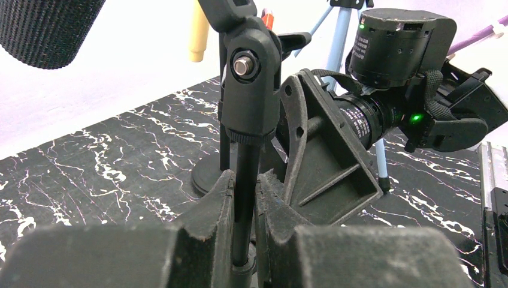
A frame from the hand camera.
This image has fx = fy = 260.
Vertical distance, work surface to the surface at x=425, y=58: 256 millimetres
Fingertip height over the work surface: 208 millimetres
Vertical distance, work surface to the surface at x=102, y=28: 175 millimetres
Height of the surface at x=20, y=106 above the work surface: 69 millimetres
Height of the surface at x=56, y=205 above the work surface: 0 millimetres
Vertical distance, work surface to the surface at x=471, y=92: 234 millimetres
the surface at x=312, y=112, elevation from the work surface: 227 millimetres
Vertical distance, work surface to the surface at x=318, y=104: 234 millimetres
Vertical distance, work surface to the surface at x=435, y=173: 0 millimetres
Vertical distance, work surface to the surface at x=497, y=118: 212 millimetres
